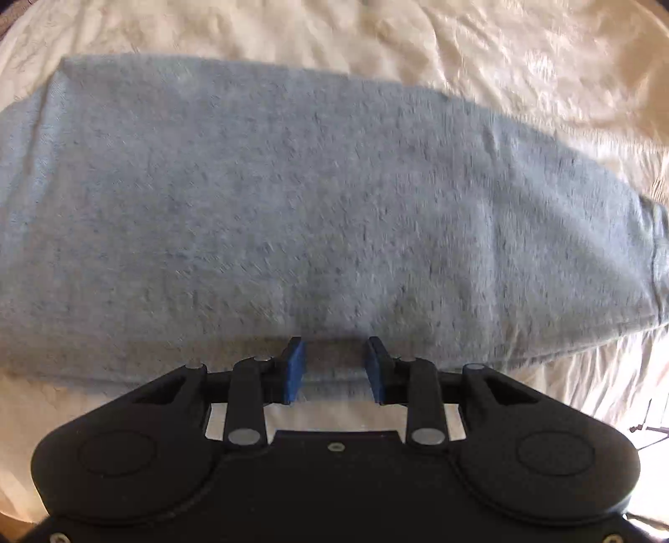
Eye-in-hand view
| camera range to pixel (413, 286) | 161 millimetres |
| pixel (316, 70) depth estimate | 167 millimetres |
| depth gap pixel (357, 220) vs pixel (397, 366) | 54 millimetres |
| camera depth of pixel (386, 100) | 170 millimetres |
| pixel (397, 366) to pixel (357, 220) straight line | 82 millimetres |
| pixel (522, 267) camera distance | 175 millimetres |
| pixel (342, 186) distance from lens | 159 millimetres |
